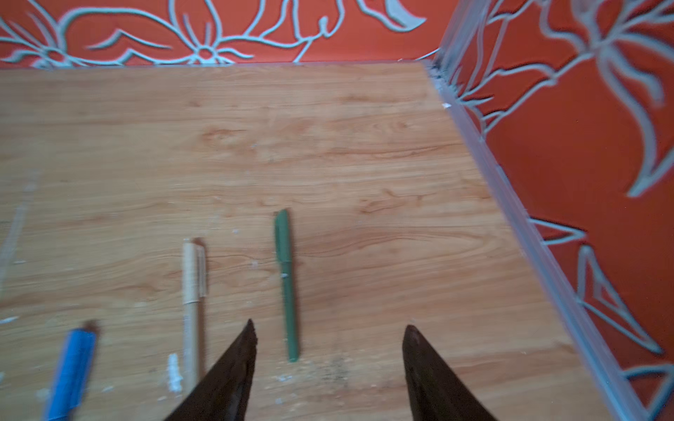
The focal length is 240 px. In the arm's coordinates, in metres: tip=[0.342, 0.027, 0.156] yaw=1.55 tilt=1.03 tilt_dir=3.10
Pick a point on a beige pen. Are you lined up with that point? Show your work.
Beige pen: pixel (193, 250)
Spot straight below the gripper: (320, 352)
Error right in the image ≈ -0.131 m
Error up in the image ≈ 0.083 m
Image right, in the arm's axes = (cos(yaw), sin(yaw)) = (cos(1.55), sin(1.55)) = (0.021, 1.000)
Image up, in the arm's axes = (-sin(yaw), cos(yaw)) = (-1.000, 0.021)
Move = error right × image right + error up × image up = -0.131 × (0.021, 1.000) + 0.083 × (-1.000, 0.021) = (-0.086, -0.129) m
Goal = tip + move = (0.342, 0.027) + (-0.086, -0.129) = (0.256, -0.102) m
Distance to move = √((-0.086)² + (-0.129)²) = 0.155 m
Lined up (within 0.02 m)? 0.155 ≥ 0.02, so no
